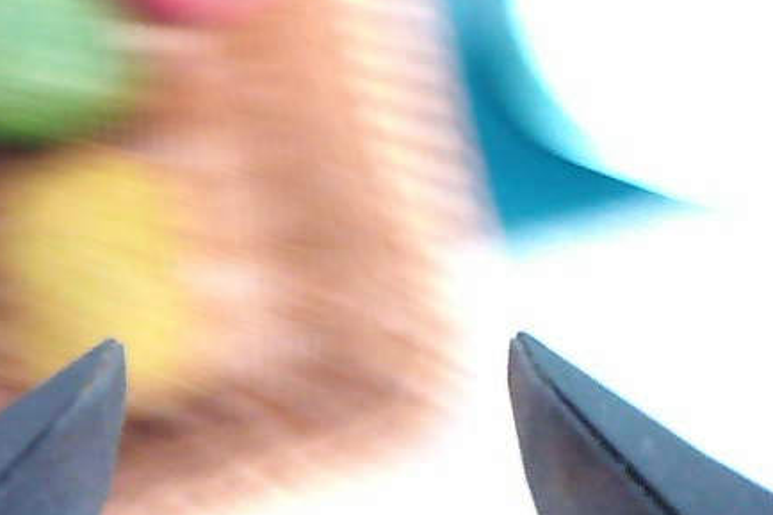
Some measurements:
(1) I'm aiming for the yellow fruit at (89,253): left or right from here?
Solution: Left
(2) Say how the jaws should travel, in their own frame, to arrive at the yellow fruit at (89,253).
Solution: Left 6.1 cm, down 2.5 cm and forward 8.6 cm
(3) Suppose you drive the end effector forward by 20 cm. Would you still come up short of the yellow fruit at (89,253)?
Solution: No
